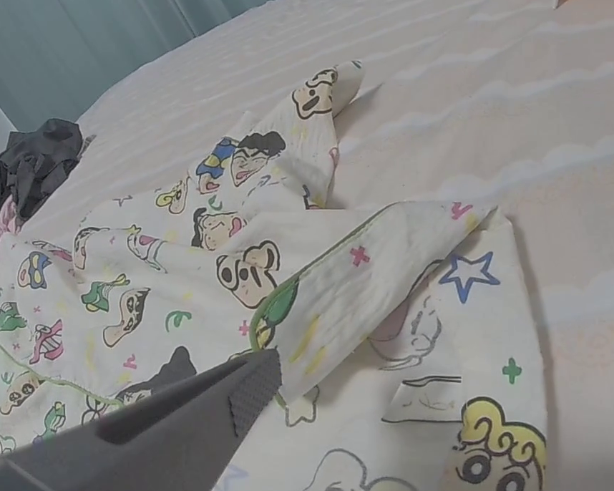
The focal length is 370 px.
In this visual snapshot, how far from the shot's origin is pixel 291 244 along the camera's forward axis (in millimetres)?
183

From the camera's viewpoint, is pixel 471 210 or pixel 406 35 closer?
pixel 471 210

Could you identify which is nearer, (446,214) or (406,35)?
(446,214)

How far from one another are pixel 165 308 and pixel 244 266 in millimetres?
65

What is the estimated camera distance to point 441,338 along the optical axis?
128 mm

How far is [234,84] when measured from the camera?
20.66 inches

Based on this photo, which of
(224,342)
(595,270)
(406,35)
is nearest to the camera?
(595,270)

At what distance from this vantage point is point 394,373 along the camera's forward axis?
13.6 cm

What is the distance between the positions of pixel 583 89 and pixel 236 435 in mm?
240

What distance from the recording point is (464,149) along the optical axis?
19.2 cm

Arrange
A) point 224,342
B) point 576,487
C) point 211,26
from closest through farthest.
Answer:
1. point 576,487
2. point 224,342
3. point 211,26

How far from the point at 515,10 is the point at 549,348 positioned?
1.077 ft

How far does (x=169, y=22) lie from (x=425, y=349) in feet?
6.285

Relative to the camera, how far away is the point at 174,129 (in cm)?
51.8

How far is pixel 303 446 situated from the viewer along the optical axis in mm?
144

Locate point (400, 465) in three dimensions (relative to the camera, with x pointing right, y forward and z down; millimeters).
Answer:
(25, 110, 71)

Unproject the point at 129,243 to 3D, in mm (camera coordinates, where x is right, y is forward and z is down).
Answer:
(-134, 287, 2)

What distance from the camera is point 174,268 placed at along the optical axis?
23.8 cm

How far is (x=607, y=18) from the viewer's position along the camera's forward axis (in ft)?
0.634

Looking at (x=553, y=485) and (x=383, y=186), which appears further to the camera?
(x=383, y=186)

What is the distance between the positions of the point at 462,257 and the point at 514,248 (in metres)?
0.022

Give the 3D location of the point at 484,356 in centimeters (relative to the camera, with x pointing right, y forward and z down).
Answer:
(5.6, 11.3, 3.9)

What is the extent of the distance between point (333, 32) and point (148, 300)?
43.0 centimetres
